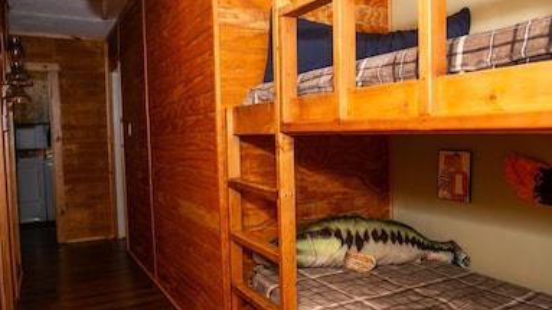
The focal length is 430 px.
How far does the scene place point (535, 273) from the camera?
77.9 inches

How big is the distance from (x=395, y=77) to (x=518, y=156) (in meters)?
1.12

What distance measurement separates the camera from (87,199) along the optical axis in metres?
5.10

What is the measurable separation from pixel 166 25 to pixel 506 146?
2196mm

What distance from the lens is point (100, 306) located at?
10.4 ft

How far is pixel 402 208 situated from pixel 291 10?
1.61 meters

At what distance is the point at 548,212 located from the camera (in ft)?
6.31

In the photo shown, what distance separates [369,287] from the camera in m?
1.93

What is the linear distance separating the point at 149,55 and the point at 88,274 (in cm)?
202

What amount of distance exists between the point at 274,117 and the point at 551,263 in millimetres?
1416

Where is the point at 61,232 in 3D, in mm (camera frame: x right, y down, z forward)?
(-2448, 889, 4974)

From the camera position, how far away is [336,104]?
4.62 ft

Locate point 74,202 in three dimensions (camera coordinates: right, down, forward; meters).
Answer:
(-2.33, 0.55, 5.03)

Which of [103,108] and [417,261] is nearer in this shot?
[417,261]

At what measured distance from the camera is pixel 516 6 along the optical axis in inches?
80.1

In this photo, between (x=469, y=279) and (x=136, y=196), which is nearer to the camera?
(x=469, y=279)

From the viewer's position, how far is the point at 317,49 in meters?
2.25

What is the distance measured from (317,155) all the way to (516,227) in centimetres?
109

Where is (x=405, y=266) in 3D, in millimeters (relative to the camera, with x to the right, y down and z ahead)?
(688, 587, 2253)

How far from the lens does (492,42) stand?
1.00 metres

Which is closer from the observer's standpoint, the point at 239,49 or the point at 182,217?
the point at 239,49

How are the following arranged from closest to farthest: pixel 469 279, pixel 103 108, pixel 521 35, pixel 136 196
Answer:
pixel 521 35
pixel 469 279
pixel 136 196
pixel 103 108

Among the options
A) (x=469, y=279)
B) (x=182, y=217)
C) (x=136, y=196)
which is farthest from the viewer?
(x=136, y=196)
